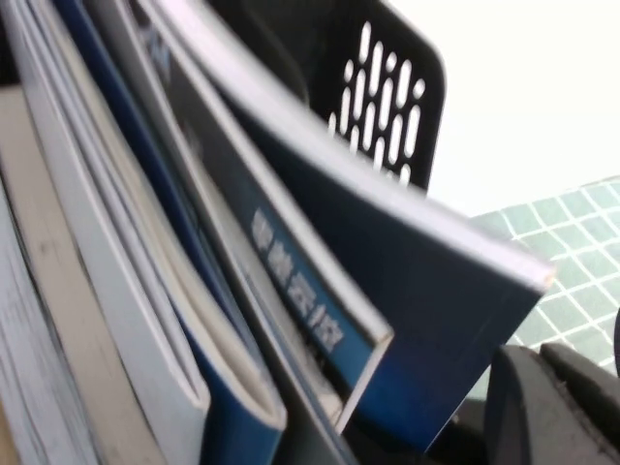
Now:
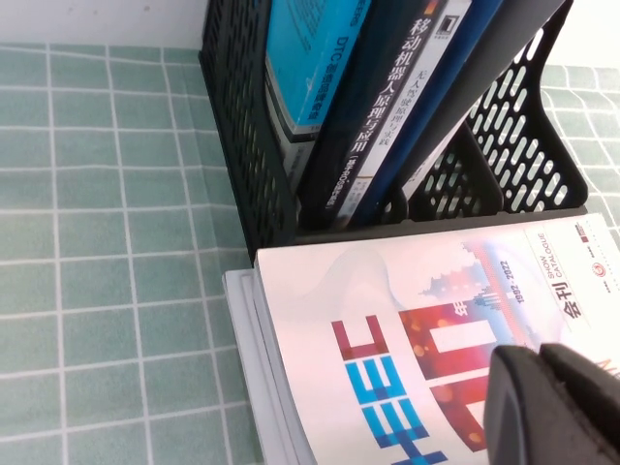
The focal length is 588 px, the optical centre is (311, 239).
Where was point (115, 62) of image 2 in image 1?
out of view
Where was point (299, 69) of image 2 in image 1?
out of view
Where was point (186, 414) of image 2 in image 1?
out of view
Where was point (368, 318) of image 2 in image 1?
out of view
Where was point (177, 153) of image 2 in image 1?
out of view
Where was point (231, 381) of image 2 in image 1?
out of view
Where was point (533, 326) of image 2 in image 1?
out of view
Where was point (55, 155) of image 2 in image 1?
out of view
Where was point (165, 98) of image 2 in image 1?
out of view
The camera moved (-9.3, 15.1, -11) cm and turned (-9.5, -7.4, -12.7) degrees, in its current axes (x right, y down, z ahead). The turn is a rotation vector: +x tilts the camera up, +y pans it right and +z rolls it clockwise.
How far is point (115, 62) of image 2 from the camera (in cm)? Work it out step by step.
Match in image 1: out of view, so can't triangulate
Depth ≈ 55.7 cm
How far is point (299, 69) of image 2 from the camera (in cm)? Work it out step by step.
Match in image 1: out of view, so can't triangulate
Depth ≈ 36.5 cm
